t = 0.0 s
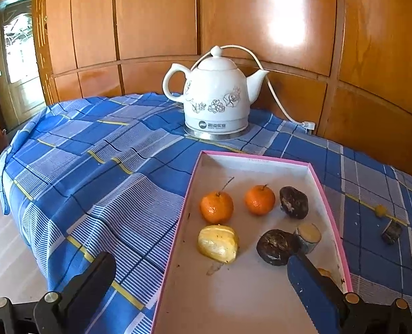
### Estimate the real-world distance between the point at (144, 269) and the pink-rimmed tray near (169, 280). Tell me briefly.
Looks like 41 mm.

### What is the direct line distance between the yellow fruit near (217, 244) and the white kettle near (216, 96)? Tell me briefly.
About 293 mm, straight-line.

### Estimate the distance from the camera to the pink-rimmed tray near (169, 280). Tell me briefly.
About 174 mm.

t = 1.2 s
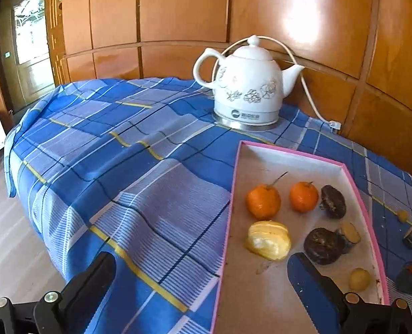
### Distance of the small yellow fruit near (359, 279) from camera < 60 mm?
no

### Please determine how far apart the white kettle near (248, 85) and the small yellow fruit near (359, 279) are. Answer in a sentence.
It comes to 360 mm.

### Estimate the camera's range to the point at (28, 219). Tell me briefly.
281 mm from the camera.

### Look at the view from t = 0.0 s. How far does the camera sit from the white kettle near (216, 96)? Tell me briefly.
395 mm from the camera.

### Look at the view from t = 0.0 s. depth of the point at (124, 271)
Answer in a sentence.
The point at (124, 271) sits about 193 mm away.

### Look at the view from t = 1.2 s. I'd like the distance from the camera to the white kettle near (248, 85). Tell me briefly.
369 mm from the camera.

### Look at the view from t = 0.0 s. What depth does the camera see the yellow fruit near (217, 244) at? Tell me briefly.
About 201 mm from the camera.

